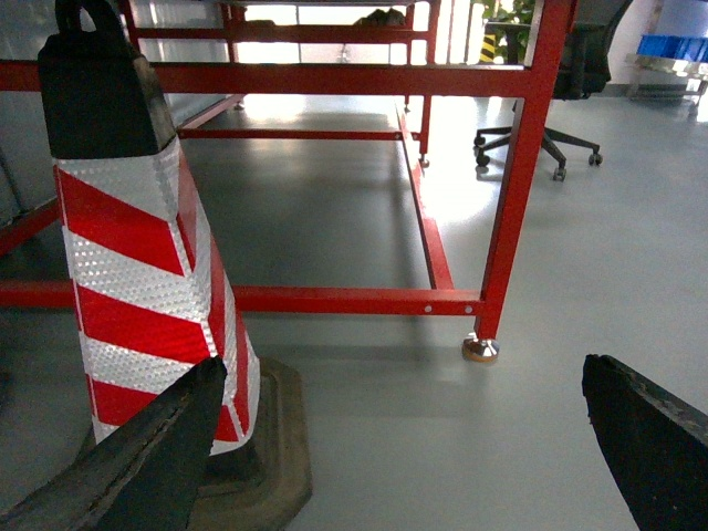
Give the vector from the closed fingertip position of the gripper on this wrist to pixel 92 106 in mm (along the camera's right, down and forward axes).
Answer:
(-267, -184, 320)

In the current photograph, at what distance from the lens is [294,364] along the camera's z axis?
899mm

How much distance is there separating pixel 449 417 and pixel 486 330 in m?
0.20

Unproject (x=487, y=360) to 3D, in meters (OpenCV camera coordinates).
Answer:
(0.255, 0.175, 0.903)

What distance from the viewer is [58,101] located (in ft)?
1.36

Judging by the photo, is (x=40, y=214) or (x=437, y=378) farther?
(x=40, y=214)

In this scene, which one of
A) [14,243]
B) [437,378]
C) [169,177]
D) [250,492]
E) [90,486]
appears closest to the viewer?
[90,486]

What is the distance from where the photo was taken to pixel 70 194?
1.464ft

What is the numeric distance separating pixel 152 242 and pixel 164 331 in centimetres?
11.0

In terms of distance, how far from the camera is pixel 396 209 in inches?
61.67

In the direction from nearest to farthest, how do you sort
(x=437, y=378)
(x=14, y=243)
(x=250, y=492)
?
(x=250, y=492)
(x=437, y=378)
(x=14, y=243)

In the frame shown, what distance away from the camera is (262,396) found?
779mm

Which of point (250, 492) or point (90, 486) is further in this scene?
point (250, 492)

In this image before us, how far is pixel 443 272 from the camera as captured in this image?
3.103 ft

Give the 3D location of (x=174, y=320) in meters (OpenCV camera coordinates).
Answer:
(-0.219, 0.054, 0.516)

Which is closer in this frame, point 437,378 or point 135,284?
point 135,284

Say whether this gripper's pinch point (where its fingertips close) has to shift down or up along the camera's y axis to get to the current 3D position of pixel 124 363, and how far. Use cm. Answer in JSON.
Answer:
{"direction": "down", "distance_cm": 8.4}

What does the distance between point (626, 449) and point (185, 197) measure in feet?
1.71

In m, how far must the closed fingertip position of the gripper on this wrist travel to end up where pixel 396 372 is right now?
0.80

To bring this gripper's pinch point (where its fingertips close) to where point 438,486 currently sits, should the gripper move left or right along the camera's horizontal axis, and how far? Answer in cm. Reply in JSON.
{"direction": "right", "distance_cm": 10.8}

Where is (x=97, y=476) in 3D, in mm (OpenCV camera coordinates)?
(-39, 30, 65)

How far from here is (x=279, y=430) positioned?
0.73 m

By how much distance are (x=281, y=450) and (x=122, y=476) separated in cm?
68.6

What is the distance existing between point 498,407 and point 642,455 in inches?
30.66

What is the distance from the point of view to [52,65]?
0.41 m

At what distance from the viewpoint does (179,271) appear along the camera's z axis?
0.50 meters

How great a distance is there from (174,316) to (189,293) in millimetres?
33
